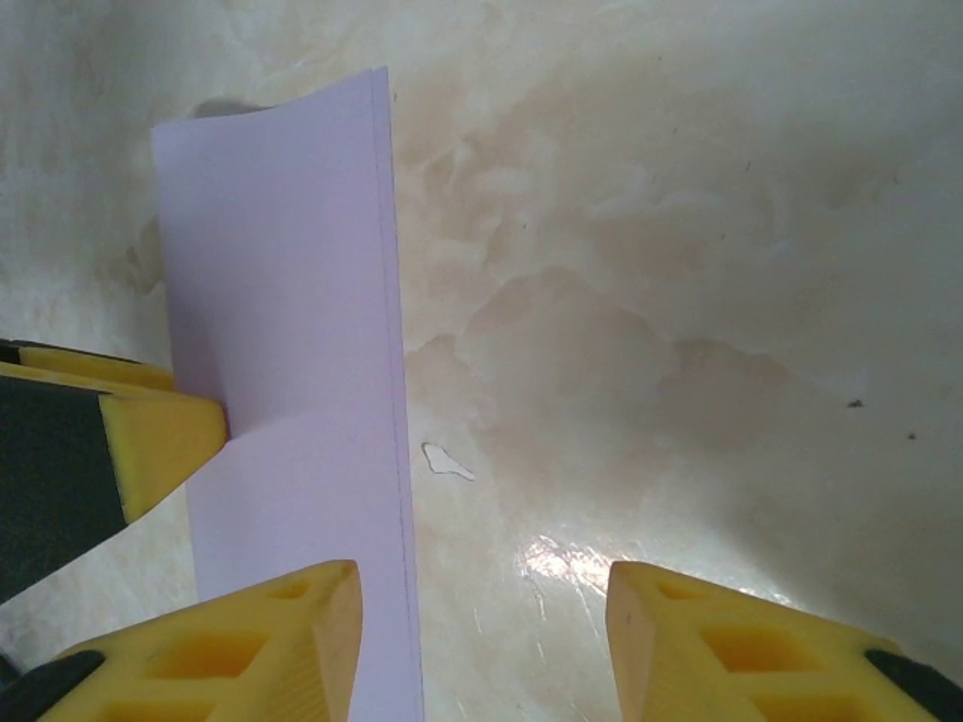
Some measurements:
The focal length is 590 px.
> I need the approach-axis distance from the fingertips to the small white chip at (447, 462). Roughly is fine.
about 5 centimetres
